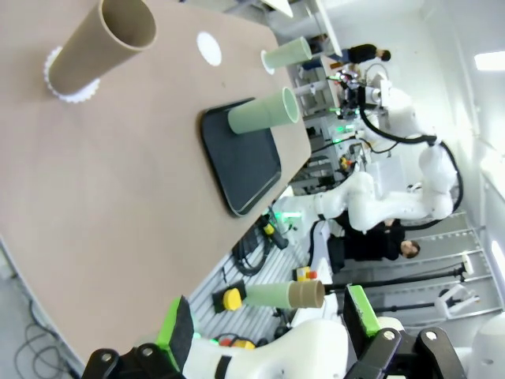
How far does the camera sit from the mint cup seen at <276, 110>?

Close to 24.5 in.

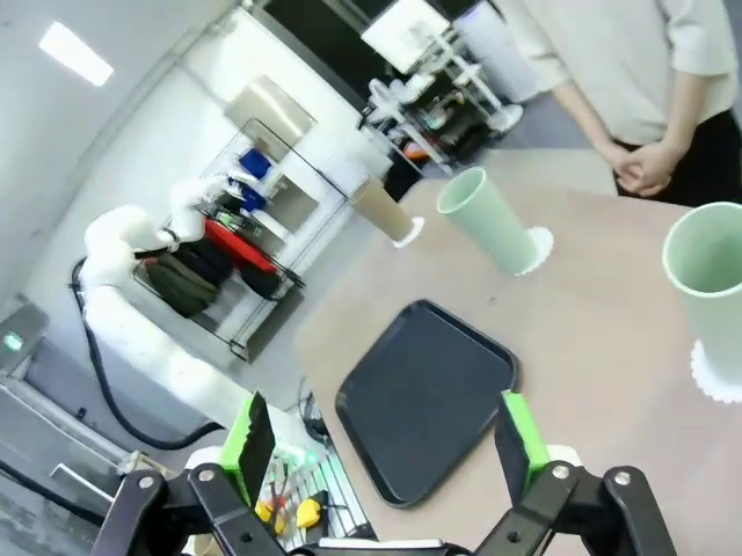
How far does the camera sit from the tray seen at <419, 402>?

Close to 24.0 in.

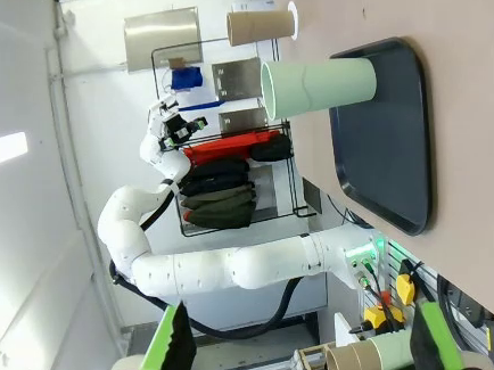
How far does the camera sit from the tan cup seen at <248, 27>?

Close to 35.3 in.

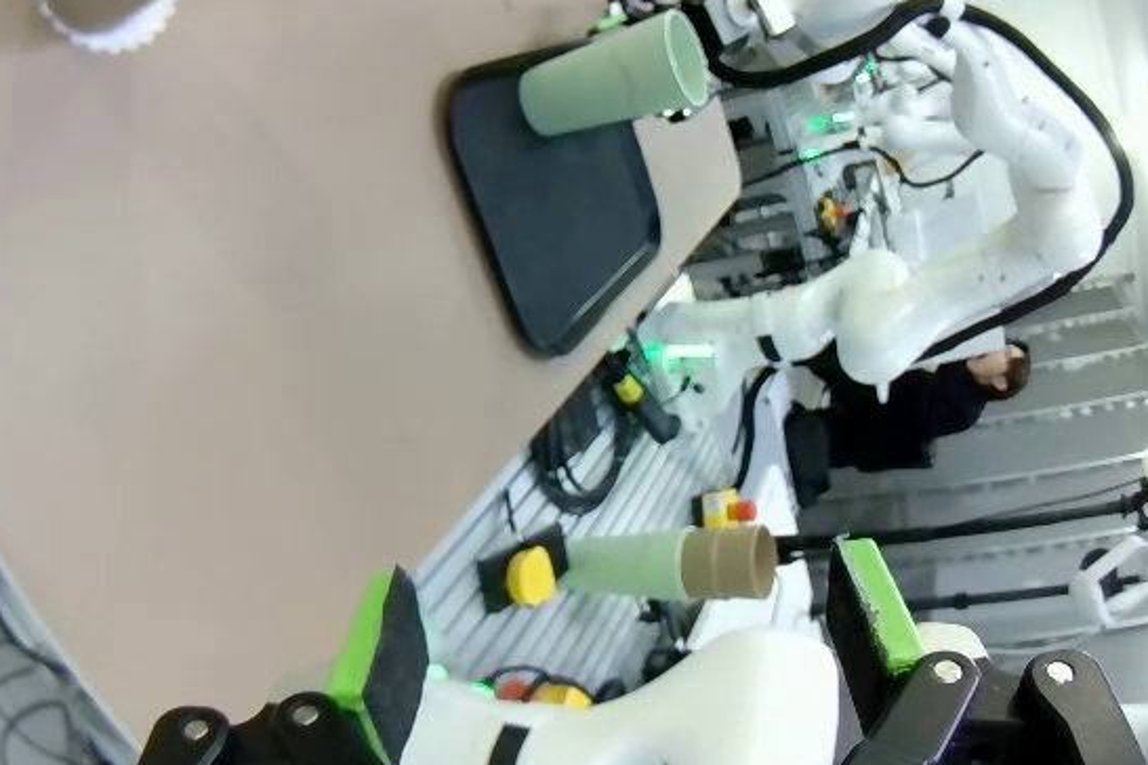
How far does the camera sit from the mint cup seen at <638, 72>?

Close to 24.7 in.

